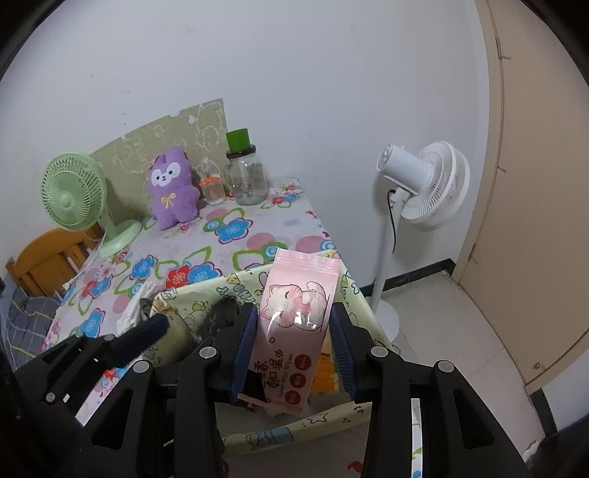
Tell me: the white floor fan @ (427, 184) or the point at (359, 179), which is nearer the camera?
the white floor fan @ (427, 184)
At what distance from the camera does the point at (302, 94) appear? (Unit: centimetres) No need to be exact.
about 52 centimetres
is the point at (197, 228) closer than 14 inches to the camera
no
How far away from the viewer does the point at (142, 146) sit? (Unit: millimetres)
about 504 millimetres
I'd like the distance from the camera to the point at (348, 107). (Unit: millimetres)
about 558 millimetres
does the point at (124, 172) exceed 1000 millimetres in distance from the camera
no
